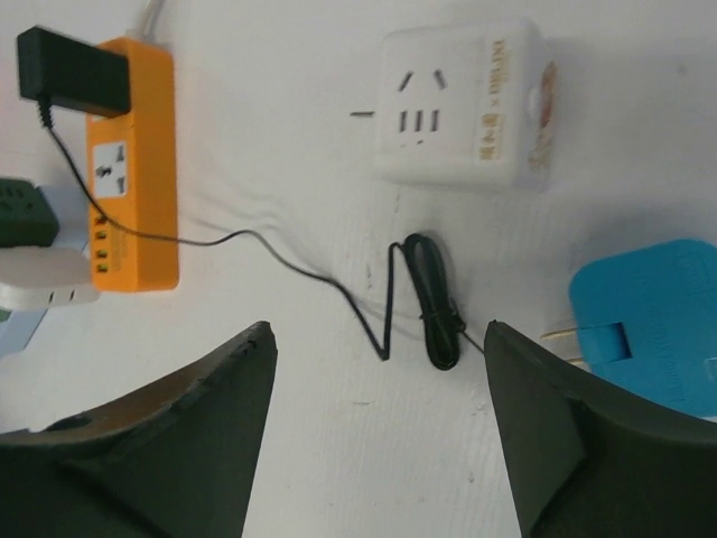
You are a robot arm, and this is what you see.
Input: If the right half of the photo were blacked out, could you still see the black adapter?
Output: yes
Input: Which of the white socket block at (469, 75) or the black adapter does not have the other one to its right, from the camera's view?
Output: the white socket block
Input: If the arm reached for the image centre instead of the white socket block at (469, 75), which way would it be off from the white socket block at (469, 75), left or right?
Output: left
